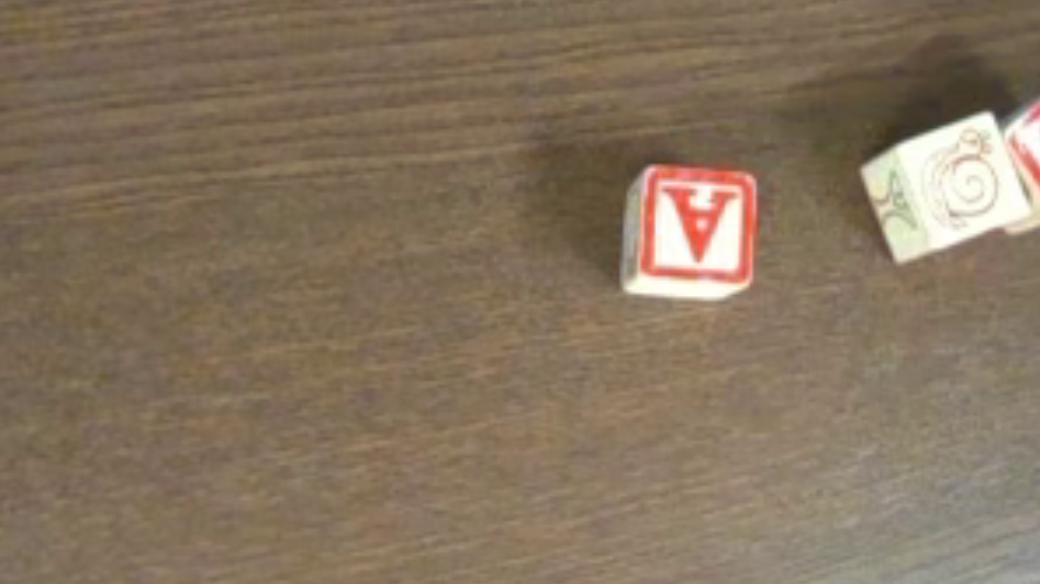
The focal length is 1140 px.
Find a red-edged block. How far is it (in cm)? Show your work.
Location: (695, 204)
Endpoints: (624, 227), (753, 238)
Apparent size = sqrt((753 - 624)^2 + (238 - 227)^2) = 129 px
Actual size ≈ 3.4 cm
Depth = focal length * actual size / apparent size = 1140 * 3.4 / 129 = 30.0 cm
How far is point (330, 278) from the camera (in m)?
0.310
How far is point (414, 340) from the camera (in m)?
0.312
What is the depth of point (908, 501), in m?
0.331
